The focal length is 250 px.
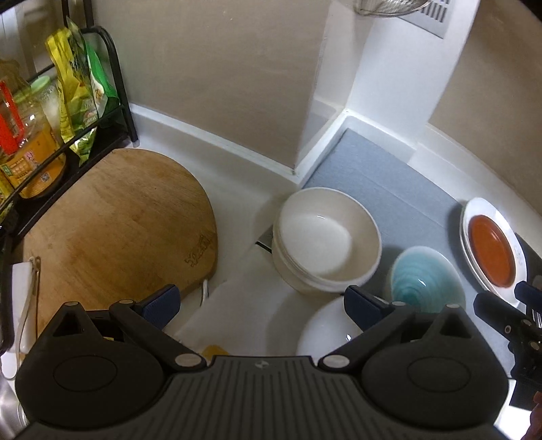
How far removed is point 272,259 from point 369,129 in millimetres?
310

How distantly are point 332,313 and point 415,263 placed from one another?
0.143m

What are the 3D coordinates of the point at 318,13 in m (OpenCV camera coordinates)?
(0.044, -0.173, 0.147)

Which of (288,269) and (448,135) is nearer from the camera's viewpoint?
(288,269)

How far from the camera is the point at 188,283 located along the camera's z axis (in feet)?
0.813

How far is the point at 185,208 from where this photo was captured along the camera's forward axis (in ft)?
0.985

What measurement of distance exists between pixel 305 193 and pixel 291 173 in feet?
0.117

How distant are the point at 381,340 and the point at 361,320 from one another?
0.046 metres

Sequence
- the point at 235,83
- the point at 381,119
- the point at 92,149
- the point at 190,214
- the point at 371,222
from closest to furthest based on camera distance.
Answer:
the point at 235,83 → the point at 371,222 → the point at 190,214 → the point at 92,149 → the point at 381,119

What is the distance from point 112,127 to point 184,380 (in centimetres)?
44.5

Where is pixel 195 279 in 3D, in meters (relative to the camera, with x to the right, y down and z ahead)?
(-0.071, 0.056, 0.251)

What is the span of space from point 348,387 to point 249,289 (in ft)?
0.706

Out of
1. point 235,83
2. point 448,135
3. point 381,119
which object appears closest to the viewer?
point 235,83

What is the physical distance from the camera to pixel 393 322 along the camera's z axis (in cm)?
7.8

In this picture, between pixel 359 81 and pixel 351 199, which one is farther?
pixel 359 81

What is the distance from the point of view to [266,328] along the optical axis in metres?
0.240

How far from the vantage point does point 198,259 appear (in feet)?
0.866

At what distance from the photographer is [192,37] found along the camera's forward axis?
21.6cm

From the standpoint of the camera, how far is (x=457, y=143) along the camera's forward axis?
0.437 meters

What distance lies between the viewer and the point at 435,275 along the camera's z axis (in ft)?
0.868

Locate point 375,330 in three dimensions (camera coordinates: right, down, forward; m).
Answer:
(0.037, 0.035, 0.074)

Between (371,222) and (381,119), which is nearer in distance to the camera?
(371,222)

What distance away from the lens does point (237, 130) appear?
296mm
